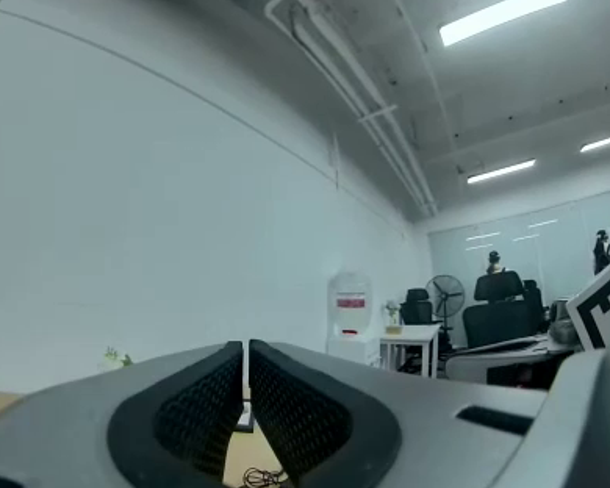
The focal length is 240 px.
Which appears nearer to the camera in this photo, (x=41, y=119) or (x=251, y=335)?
(x=41, y=119)

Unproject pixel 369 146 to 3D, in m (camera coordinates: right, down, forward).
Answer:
(1.006, -1.418, 3.428)

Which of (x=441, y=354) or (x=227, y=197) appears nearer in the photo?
(x=227, y=197)

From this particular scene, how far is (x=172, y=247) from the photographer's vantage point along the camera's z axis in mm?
824

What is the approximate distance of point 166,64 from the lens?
0.869 m

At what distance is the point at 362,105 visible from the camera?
1987 millimetres

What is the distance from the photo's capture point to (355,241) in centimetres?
231.5

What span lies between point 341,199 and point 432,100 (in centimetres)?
254.2

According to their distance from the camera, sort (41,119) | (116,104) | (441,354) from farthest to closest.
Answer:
(441,354) → (116,104) → (41,119)

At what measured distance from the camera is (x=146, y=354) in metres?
0.677

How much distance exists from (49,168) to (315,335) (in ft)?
5.415

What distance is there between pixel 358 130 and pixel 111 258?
3364 mm

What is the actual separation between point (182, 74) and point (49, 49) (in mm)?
667

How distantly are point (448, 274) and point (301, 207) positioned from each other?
4.227 metres

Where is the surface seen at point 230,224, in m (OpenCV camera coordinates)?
(-0.352, -0.093, 1.092)

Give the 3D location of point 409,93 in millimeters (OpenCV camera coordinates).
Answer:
(1593, -2080, 3046)

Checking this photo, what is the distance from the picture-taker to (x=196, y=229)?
3.039ft

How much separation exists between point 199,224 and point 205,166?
0.967 ft

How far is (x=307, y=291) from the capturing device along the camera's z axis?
1540 mm

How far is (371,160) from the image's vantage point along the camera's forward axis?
3.307 m

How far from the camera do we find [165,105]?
0.849 metres

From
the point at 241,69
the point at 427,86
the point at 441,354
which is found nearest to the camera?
the point at 241,69

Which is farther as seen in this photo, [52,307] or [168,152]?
[168,152]
